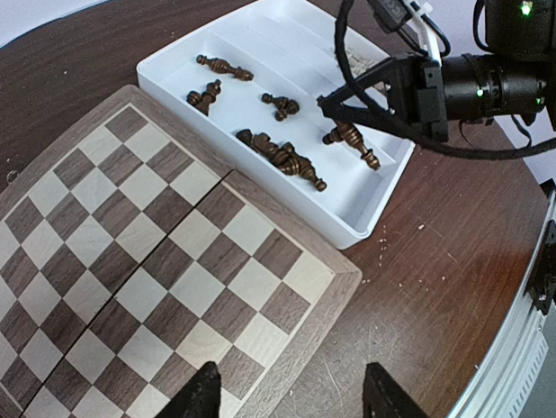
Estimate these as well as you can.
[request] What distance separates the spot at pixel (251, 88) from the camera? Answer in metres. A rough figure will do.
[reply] 0.32 metres.
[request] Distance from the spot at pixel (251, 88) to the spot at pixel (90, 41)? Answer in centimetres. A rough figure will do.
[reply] 23 centimetres.
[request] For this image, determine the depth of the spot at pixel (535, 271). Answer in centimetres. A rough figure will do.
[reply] 35 centimetres.
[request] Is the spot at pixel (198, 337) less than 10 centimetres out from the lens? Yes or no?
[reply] No.
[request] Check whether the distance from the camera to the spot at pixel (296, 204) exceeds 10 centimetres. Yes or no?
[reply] Yes.
